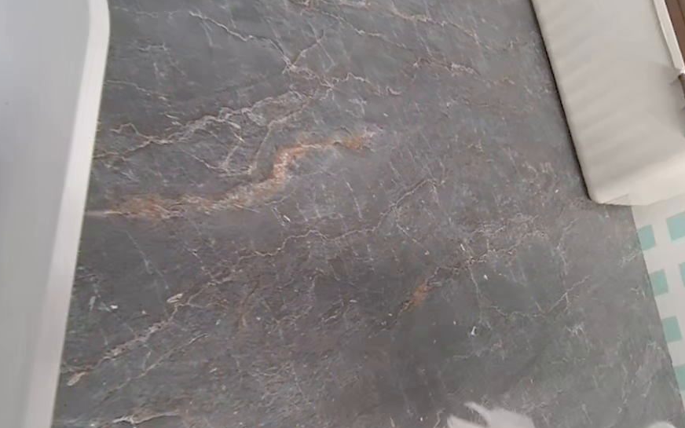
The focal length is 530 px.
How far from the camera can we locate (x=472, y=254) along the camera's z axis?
387mm

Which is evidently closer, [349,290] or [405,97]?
[349,290]

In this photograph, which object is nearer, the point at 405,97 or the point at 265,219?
the point at 265,219

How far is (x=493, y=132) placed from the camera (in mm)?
467

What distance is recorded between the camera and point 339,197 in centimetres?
32.4

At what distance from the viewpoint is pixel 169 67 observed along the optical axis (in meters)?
0.287

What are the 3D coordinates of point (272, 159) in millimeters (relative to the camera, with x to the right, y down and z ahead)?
(-34, -26, 304)

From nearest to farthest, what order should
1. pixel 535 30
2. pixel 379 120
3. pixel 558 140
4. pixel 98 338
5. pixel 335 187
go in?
1. pixel 98 338
2. pixel 335 187
3. pixel 379 120
4. pixel 558 140
5. pixel 535 30

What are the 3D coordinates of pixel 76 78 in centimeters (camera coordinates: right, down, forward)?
(-7.9, -3.7, 18.9)

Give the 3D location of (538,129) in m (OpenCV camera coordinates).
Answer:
(0.201, -0.081, 0.524)

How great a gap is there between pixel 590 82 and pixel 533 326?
279 millimetres

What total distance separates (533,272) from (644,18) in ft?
0.886

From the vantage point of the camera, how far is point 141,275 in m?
0.239

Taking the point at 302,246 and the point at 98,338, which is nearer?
the point at 98,338

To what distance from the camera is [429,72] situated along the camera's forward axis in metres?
0.430

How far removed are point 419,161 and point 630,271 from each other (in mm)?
348

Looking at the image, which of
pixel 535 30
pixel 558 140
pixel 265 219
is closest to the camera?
pixel 265 219

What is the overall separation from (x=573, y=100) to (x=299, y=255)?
0.409 m

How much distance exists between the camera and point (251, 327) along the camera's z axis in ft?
0.852

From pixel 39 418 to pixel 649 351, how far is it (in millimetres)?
583

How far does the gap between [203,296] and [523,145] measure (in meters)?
0.351

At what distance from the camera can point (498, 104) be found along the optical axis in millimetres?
488

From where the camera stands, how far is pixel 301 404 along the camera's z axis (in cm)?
25.9
